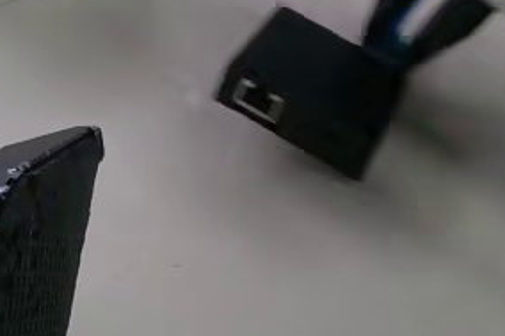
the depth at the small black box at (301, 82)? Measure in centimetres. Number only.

23

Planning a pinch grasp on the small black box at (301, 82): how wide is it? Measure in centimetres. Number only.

5

